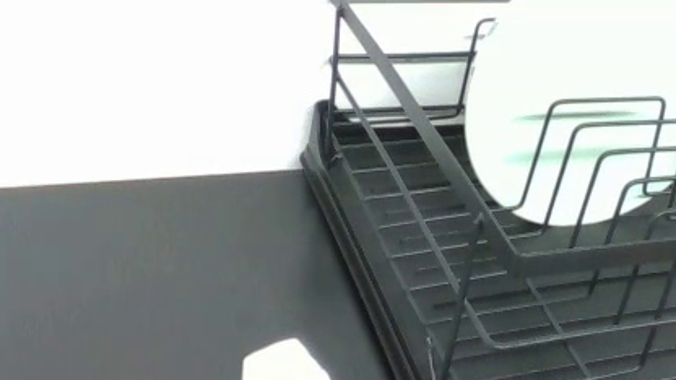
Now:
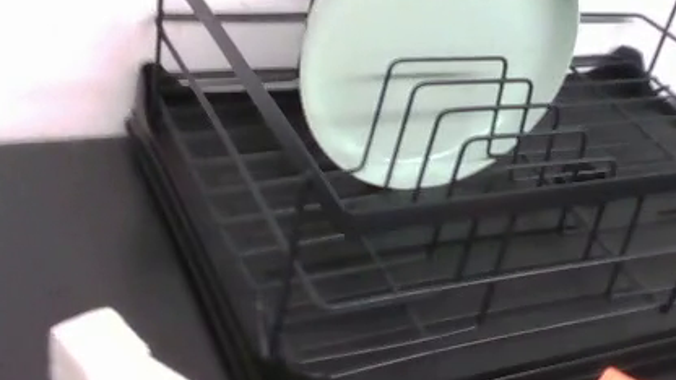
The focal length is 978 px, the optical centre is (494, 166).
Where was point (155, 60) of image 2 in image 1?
[329, 100]
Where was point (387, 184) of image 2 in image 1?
[547, 221]
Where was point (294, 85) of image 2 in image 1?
[458, 121]
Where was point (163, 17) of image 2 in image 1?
[338, 59]
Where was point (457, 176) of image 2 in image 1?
[617, 216]
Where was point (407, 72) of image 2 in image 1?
[567, 112]
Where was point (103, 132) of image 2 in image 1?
[279, 164]
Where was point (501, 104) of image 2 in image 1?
[658, 146]
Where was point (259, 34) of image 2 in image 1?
[425, 73]
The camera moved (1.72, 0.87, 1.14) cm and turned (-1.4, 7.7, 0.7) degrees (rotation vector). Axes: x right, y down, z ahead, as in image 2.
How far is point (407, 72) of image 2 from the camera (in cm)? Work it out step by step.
In image 1: (567, 112)
Lens distortion: small
Corrected for the turn = (567, 112) rotated by (1.4, -7.7, -0.7) degrees = (435, 88)
Parallax in x = 435 - 407 = 28 px
Pixels from centre = 435 - 494 = -59 px
Depth = (focal length * move right - pixels from centre * move ahead) / parallax = (978 * 1.72 - (-59) * 1.14) / 28 = (1682.16 - (-67.26)) / 28 = 1749.42 / 28 = 62.5 cm
